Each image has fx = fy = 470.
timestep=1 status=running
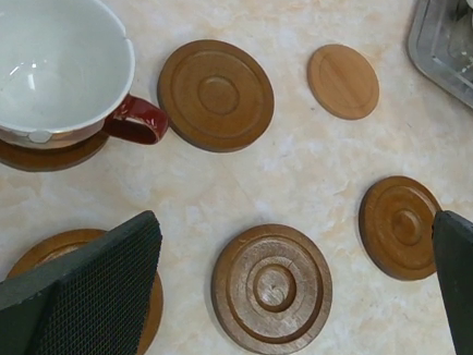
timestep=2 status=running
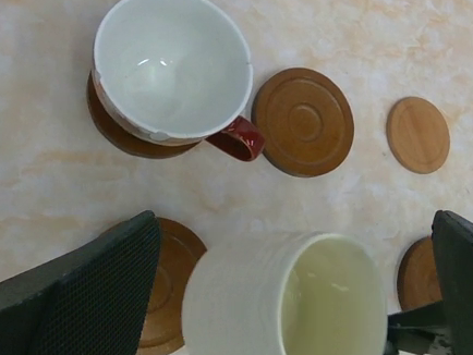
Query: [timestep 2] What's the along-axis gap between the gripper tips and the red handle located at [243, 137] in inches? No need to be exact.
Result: About 6 inches
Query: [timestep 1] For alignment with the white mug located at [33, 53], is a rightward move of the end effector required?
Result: No
